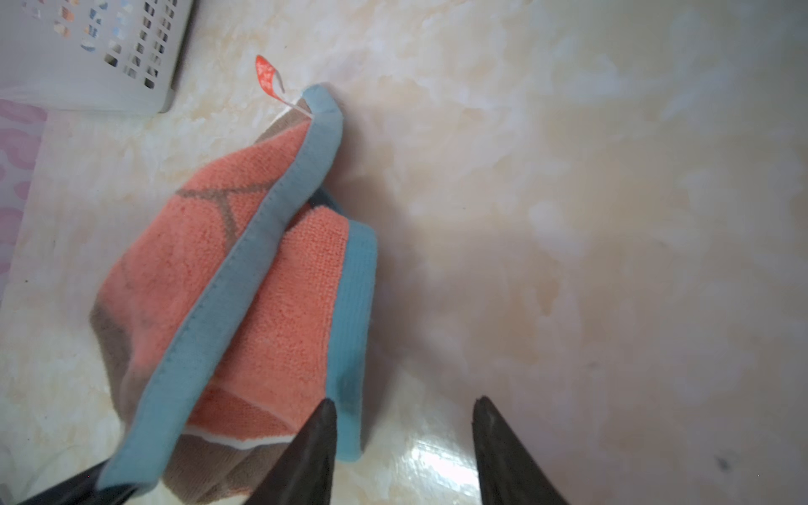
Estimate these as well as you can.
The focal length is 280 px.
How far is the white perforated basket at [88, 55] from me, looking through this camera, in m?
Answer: 0.208
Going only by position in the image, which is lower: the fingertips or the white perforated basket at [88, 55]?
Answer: the fingertips
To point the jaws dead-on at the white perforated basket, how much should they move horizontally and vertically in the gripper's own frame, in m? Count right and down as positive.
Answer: -0.228, -0.115
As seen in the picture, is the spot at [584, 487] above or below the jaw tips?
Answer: below
